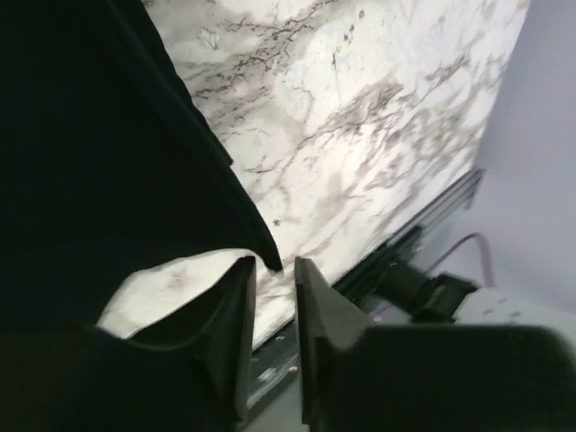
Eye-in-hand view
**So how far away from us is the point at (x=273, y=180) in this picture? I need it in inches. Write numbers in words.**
Ten inches.

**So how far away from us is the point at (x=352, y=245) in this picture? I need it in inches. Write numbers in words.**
Sixteen inches.

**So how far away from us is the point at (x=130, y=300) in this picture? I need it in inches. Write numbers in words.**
Eight inches.

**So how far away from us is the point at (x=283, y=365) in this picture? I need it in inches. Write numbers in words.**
Sixteen inches.

